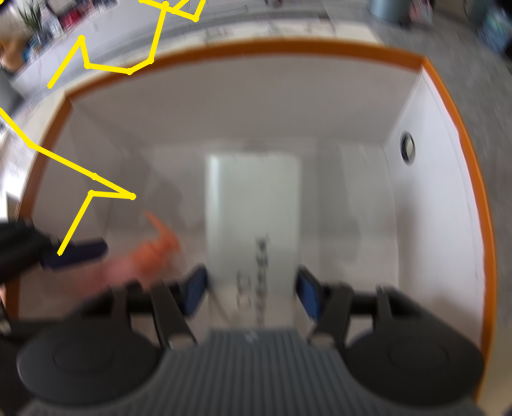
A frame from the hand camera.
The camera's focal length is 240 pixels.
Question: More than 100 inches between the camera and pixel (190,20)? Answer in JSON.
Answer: {"result": false}

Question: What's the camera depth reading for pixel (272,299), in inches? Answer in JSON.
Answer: {"result_in": 4.6}

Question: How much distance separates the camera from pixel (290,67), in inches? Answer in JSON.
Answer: {"result_in": 5.4}

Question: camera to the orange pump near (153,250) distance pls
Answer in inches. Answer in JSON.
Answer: {"result_in": 7.3}

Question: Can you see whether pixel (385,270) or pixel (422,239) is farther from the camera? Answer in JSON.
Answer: {"result": "pixel (385,270)"}

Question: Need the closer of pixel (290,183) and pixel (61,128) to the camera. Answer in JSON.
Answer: {"result": "pixel (290,183)"}

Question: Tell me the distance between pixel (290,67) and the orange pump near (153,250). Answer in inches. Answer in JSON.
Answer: {"result_in": 6.8}

